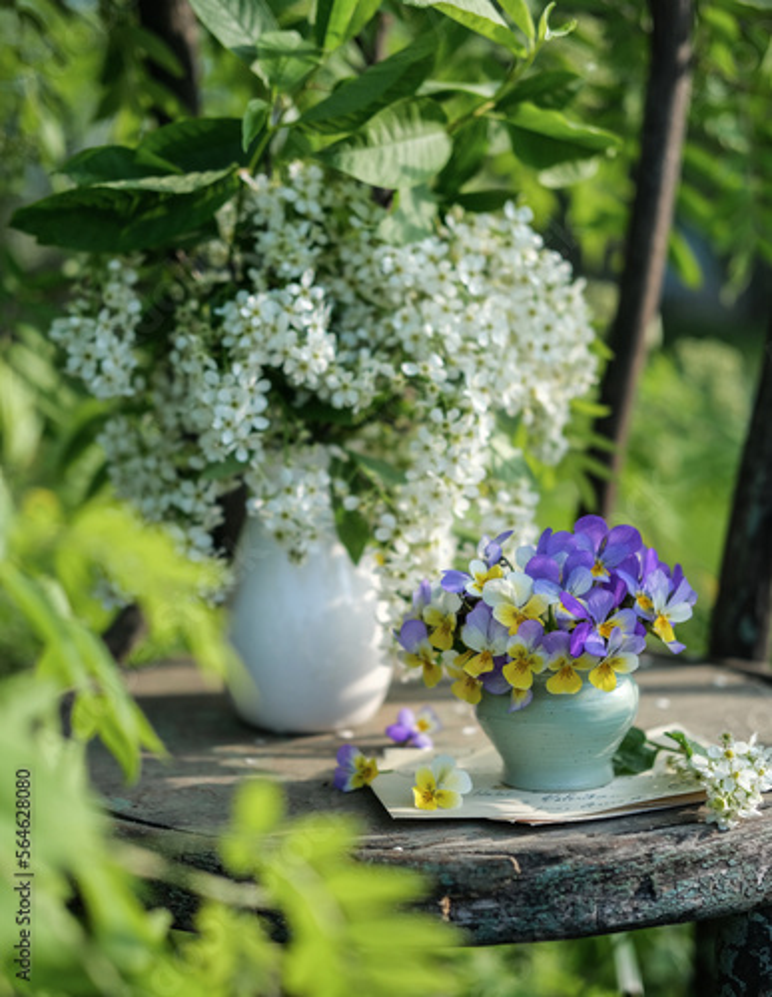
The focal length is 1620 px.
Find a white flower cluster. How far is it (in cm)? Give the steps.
Position in the image: (344, 369)
Edge pixels: (72, 369), (591, 357)
Apparent size = √((591 - 72)² + (369 - 357)²) = 519 px
Actual size ≈ 24.9 cm
Depth = focal length · actual size / apparent size = 1620 · 24.9 / 519 = 77.7 cm
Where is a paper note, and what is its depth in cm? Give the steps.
Position in the image: (521, 800)
Edge pixels: (374, 784), (701, 800)
Apparent size = √((701 - 374)² + (800 - 784)²) = 327 px
Actual size ≈ 13.8 cm
Depth = focal length · actual size / apparent size = 1620 · 13.8 / 327 = 68.4 cm
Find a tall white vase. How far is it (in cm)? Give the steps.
Position in the image: (304, 639)
Edge pixels: (256, 519), (324, 730)
Apparent size = √((324 - 256)² + (730 - 519)²) = 222 px
Actual size ≈ 11.0 cm
Depth = focal length · actual size / apparent size = 1620 · 11.0 / 222 = 80.3 cm
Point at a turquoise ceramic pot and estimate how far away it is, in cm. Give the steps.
Position in the image: (559, 734)
Edge pixels: (495, 746), (633, 720)
Apparent size = √((633 - 495)² + (746 - 720)²) = 140 px
Actual size ≈ 5.9 cm
Depth = focal length · actual size / apparent size = 1620 · 5.9 / 140 = 68.3 cm
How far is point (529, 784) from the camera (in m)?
0.694
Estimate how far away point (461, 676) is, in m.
0.682
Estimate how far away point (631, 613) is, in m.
0.664
